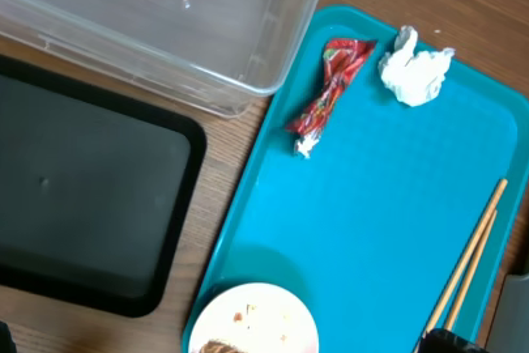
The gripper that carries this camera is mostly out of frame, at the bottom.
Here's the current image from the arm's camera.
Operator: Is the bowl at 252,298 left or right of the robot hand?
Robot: Right.
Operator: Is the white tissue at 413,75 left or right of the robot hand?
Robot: Right.
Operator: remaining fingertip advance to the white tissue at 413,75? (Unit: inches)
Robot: 14.5 in.
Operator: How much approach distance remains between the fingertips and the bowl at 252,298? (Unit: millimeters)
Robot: 254 mm.
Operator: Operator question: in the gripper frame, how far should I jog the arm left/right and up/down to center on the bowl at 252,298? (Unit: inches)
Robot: Right: 1.3 in, down: 7.8 in.
